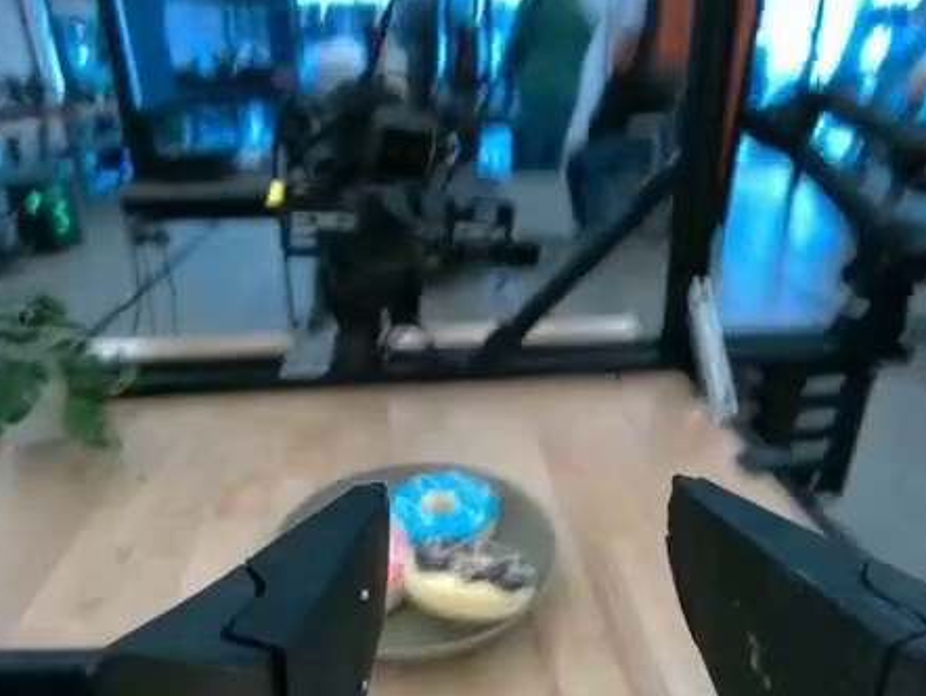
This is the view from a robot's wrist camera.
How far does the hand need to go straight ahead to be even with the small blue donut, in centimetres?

Roughly 34.1 cm ahead of the tips.

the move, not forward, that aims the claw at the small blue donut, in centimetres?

Move 2.4 cm left and 20.2 cm down.

